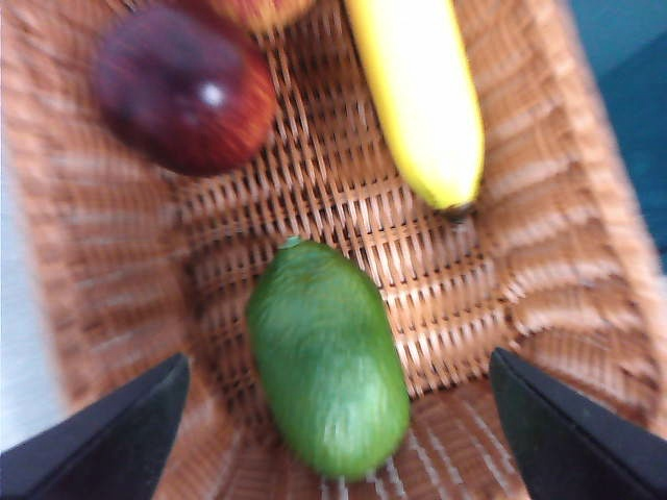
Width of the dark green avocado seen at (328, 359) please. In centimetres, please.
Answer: Maybe 5.0 cm.
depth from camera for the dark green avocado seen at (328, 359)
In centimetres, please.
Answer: Depth: 15.6 cm.
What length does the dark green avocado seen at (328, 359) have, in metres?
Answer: It comes to about 0.089 m.
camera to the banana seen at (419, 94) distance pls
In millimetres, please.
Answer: 184 mm, roughly.
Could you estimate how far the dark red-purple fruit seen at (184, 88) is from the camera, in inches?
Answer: That's 6.3 in.
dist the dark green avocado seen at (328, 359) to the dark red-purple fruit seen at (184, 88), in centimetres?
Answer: 10.3 cm or so.
